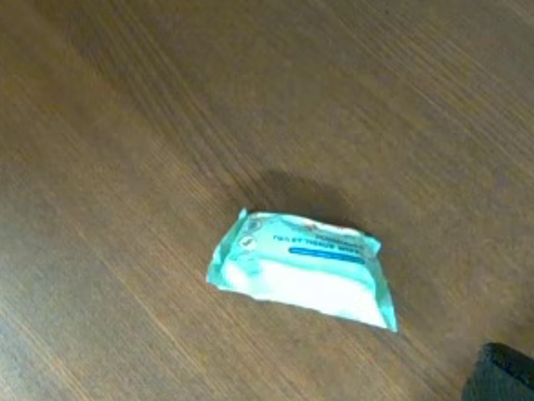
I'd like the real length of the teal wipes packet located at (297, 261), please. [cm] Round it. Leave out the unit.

11

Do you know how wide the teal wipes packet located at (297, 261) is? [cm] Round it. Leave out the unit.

6

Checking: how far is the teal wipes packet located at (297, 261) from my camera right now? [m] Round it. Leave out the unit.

0.39

